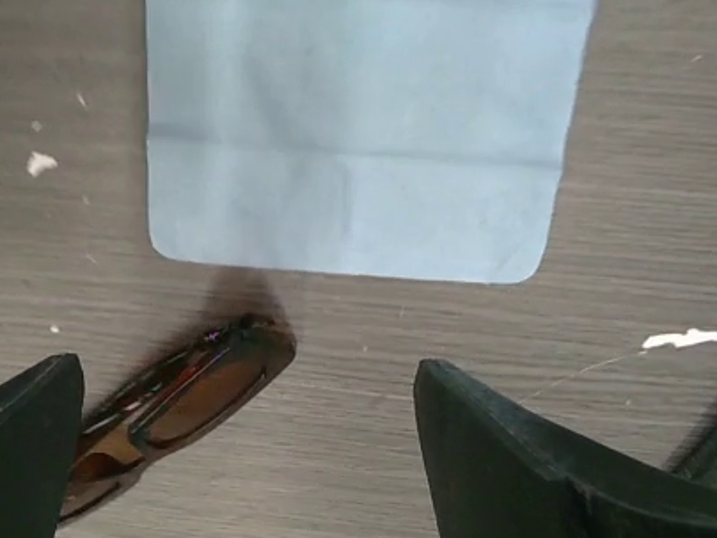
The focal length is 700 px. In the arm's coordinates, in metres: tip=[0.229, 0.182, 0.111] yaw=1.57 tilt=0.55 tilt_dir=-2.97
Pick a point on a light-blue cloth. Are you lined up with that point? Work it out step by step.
Light-blue cloth: pixel (370, 20)
Going straight down, the gripper lands at: (280, 247)
Gap right in the image ≈ 0.027 m
Gap up in the image ≈ 0.074 m
Image right, in the arm's axes = (cos(yaw), sin(yaw)) = (cos(1.57), sin(1.57)) = (0.001, 1.000)
Image up, in the arm's axes = (-sin(yaw), cos(yaw)) = (-1.000, 0.001)
Move = gap right × image right + gap up × image up = 0.027 × (0.001, 1.000) + 0.074 × (-1.000, 0.001) = (-0.074, 0.027) m
Target = tip + move = (0.229, 0.182) + (-0.074, 0.027) = (0.155, 0.209) m
Distance to move = √((-0.074)² + 0.027²) = 0.079 m
Lined up (within 0.02 m)? 0.079 ≥ 0.02, so no
